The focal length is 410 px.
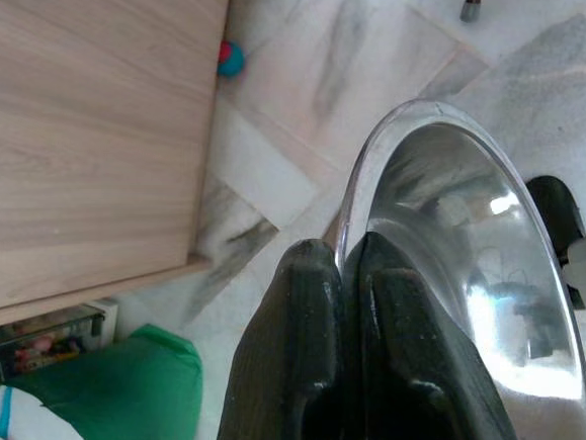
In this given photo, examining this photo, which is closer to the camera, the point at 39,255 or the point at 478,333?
the point at 478,333

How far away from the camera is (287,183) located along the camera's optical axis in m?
0.766

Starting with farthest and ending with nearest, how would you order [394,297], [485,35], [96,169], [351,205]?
[485,35] > [96,169] > [351,205] > [394,297]

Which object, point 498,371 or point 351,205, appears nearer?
point 351,205

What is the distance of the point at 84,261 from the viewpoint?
21.25 inches

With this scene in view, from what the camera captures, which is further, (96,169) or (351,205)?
(96,169)

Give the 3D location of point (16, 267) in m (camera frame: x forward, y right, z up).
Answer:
(0.459, -0.301, -0.052)

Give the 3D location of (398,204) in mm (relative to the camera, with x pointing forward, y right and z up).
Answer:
(160, 41, 6)

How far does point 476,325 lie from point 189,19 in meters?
0.600

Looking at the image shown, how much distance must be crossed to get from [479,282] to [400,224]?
0.054 m

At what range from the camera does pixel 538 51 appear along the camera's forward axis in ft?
1.968

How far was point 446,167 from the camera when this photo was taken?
16.0 cm

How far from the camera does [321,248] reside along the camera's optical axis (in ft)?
0.280

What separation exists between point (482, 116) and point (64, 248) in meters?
0.619

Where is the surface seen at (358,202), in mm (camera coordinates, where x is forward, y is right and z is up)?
(94, 15, 4)

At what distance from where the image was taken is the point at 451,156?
156 mm

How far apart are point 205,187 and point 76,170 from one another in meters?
0.346

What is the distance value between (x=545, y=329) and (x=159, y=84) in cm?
56.3

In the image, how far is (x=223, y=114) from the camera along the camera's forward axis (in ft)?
2.659

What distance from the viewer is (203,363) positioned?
33.98 inches

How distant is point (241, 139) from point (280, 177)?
0.366ft

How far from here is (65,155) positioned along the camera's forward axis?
483 mm

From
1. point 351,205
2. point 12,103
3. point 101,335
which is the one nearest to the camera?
point 351,205
